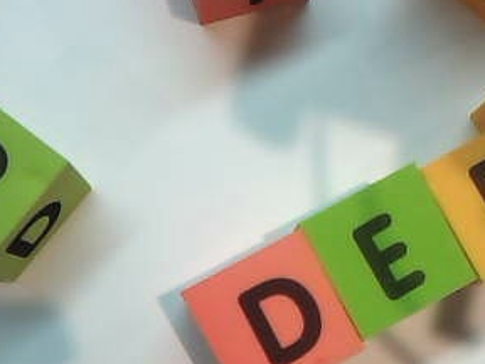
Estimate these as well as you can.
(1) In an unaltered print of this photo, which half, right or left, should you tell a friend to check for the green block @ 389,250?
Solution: right
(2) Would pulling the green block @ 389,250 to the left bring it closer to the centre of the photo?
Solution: yes
